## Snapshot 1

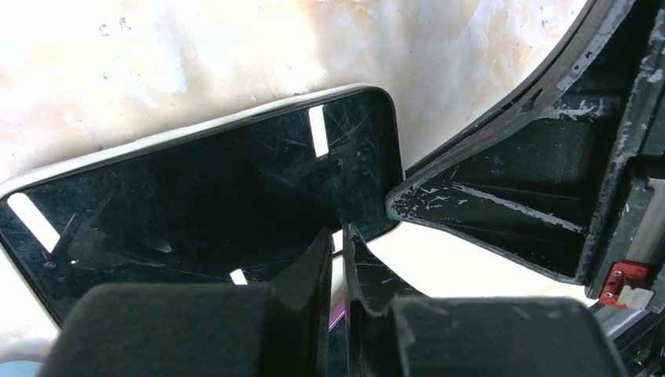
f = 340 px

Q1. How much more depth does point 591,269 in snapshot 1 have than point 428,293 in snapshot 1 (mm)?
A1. Around 30 millimeters deeper.

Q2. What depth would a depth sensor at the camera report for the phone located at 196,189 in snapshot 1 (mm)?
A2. I'd say 127 millimeters.

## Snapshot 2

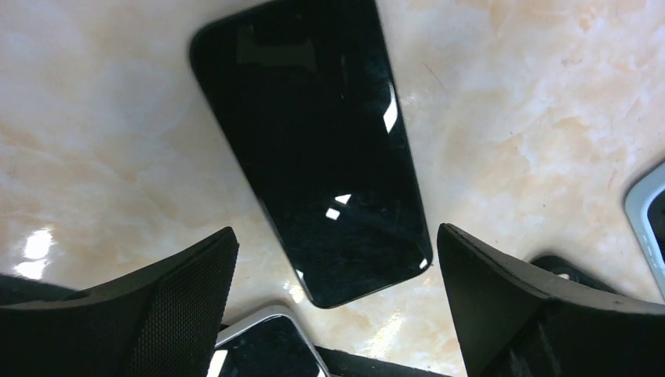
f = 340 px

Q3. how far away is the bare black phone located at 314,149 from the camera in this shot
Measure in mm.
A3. 145 millimeters.

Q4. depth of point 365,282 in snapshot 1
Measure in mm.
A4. About 89 millimeters from the camera.

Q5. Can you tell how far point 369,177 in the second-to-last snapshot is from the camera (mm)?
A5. I'd say 155 millimeters.

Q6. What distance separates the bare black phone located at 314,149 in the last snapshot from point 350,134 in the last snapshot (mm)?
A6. Just about 16 millimeters.

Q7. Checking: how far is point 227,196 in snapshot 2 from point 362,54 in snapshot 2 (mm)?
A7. I'd say 84 millimeters.

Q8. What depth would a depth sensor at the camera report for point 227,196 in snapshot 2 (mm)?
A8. Maybe 153 millimeters.

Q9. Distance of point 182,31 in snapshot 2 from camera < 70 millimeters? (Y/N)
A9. N

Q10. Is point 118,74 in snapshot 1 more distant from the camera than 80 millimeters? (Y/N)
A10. Y

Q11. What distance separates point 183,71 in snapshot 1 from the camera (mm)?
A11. It's 129 millimeters away.

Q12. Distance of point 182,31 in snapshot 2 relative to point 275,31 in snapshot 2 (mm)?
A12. Roughly 34 millimeters.

